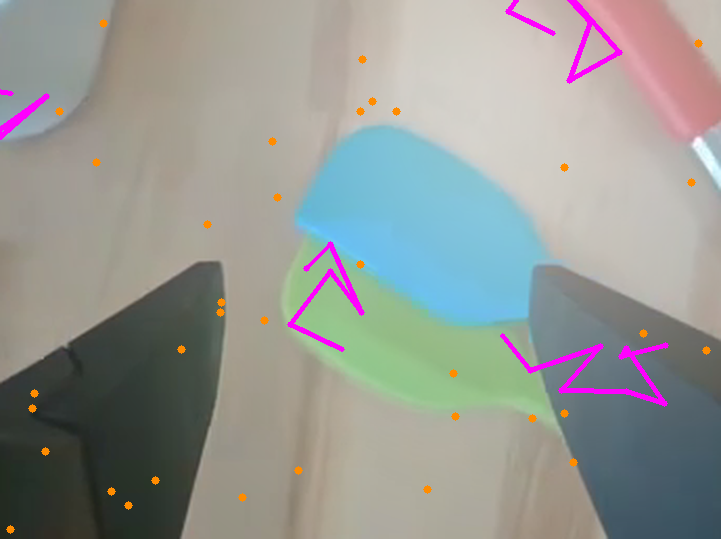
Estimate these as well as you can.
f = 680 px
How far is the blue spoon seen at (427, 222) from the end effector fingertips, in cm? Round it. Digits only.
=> 7
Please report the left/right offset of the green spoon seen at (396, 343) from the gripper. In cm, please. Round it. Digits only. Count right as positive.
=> 1
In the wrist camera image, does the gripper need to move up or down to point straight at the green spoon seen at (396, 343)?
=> down
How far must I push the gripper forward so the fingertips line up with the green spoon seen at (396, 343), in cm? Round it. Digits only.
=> 5
